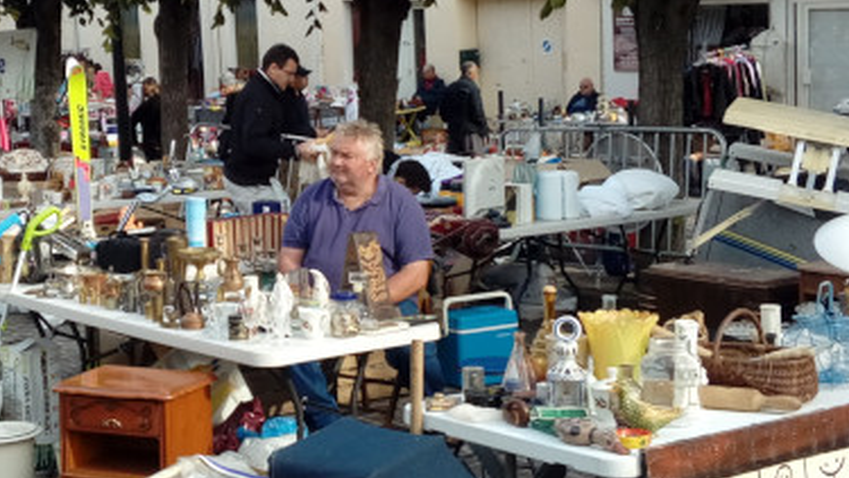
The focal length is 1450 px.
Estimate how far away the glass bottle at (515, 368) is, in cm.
435.5
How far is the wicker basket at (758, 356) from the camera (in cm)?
417.2
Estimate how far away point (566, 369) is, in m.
4.152
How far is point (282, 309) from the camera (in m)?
5.332
